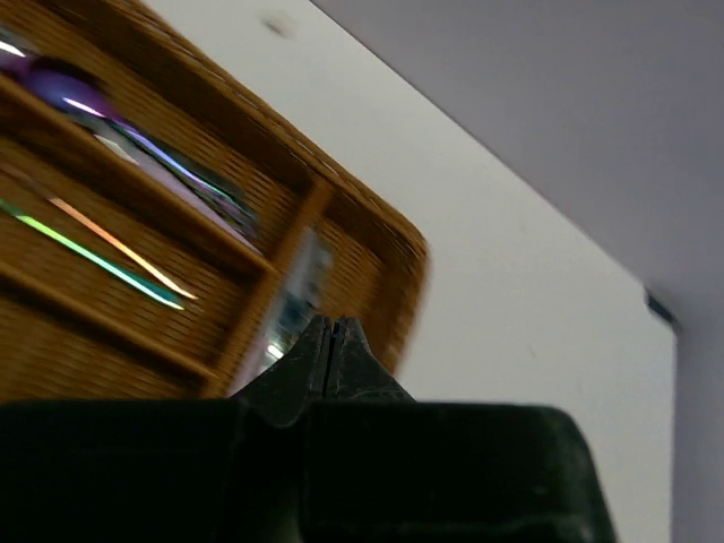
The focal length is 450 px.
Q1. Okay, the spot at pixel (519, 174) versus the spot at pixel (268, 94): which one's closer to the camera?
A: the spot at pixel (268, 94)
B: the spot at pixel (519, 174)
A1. A: the spot at pixel (268, 94)

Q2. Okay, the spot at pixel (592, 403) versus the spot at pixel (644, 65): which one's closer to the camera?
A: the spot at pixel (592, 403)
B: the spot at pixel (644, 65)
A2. B: the spot at pixel (644, 65)

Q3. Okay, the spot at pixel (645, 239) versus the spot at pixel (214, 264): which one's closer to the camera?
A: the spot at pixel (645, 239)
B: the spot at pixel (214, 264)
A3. B: the spot at pixel (214, 264)

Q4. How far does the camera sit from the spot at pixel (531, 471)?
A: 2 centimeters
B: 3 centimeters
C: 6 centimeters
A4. B: 3 centimeters

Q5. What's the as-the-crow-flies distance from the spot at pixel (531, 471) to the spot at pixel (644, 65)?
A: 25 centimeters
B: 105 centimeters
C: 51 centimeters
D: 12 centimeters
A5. C: 51 centimeters

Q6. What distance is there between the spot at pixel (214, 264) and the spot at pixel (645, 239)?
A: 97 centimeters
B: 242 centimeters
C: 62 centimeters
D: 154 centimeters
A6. C: 62 centimeters

